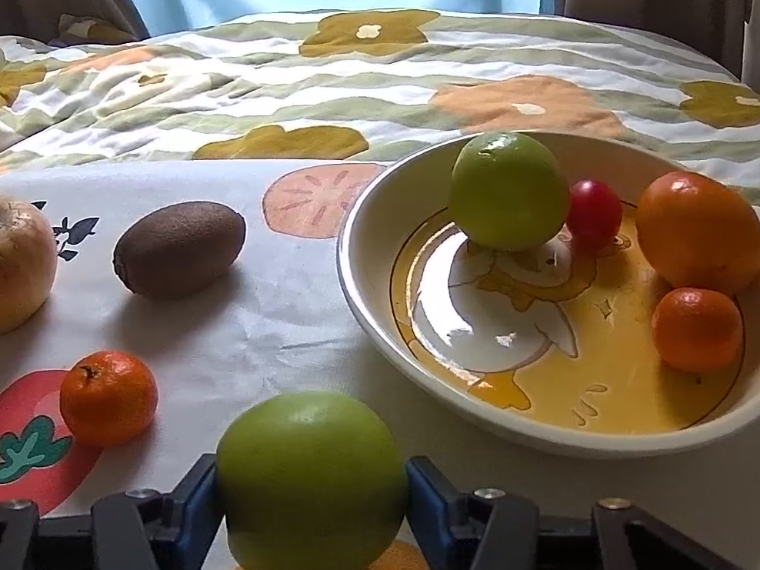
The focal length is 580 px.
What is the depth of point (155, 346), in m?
0.257
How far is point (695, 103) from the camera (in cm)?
74.0
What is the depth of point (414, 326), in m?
0.233
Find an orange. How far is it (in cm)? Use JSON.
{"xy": [702, 238], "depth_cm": 18.9}
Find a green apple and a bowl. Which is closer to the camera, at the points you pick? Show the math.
Green apple: pixel (309, 468), depth ~ 11.7 cm
Bowl: pixel (535, 346), depth ~ 21.7 cm
Depths: 11.7 < 21.7
Closer: green apple
